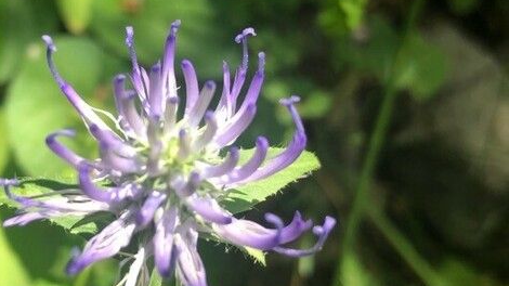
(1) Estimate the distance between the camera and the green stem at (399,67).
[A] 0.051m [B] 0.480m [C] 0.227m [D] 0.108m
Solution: C
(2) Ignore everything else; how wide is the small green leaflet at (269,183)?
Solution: 0.006m
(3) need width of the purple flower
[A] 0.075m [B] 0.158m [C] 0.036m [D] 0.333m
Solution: C
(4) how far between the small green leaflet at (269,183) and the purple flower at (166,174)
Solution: 0.013m
